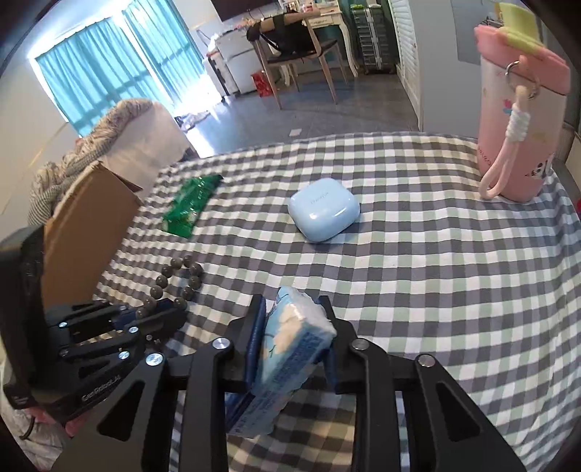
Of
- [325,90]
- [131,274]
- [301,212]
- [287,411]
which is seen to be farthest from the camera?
[325,90]

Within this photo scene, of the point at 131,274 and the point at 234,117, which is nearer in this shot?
the point at 131,274

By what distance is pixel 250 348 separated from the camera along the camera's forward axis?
0.077m

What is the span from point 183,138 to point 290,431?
1850mm

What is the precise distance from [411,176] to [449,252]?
0.078 meters

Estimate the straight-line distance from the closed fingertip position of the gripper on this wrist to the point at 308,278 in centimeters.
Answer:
3.0

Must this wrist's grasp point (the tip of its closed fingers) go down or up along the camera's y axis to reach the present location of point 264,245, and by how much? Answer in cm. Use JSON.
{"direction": "up", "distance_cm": 3.5}

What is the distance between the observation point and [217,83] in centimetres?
205.9

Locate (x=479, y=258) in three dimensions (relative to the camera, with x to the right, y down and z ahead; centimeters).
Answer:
(13.2, 1.0, 11.4)

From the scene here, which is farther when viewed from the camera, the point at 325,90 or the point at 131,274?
the point at 325,90

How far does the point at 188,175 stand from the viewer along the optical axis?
28.9 centimetres

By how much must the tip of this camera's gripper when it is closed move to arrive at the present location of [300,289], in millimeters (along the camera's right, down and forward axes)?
(6, -5, 22)

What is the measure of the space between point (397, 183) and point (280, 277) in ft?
0.409

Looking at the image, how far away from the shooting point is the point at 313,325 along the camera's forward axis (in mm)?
72

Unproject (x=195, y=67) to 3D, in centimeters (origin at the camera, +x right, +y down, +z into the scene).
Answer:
(-135.0, -251.8, 225.8)

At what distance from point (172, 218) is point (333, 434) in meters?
0.262

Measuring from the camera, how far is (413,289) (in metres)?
0.124

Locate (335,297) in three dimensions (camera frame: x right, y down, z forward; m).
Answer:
(0.029, 0.035, 0.140)

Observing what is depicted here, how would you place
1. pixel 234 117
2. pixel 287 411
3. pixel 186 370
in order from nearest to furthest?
pixel 186 370
pixel 287 411
pixel 234 117

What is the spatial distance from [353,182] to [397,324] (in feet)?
0.410

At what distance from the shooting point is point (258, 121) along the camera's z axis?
5.115 ft

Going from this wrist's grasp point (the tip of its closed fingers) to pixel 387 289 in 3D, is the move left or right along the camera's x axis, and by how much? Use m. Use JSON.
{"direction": "right", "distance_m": 0.061}

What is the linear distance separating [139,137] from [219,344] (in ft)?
5.289

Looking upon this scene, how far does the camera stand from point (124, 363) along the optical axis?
9.3 centimetres

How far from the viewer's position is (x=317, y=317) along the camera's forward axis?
78mm

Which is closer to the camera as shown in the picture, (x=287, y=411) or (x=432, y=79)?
(x=287, y=411)

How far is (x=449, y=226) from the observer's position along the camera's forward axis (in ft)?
0.443
